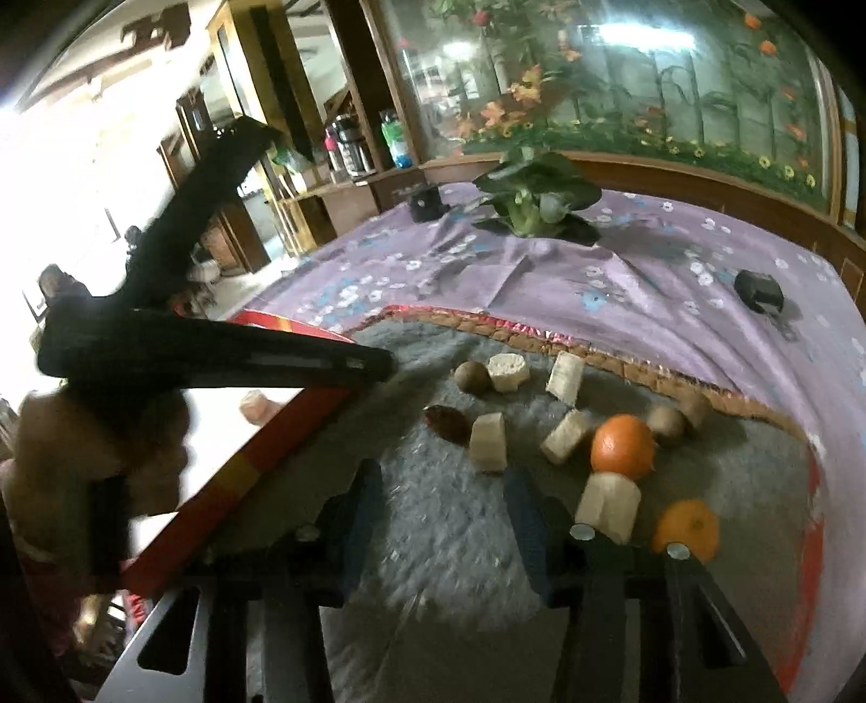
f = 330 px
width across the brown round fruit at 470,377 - 0.8in
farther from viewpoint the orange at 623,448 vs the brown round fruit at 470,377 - The brown round fruit
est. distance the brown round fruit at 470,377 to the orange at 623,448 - 4.0in
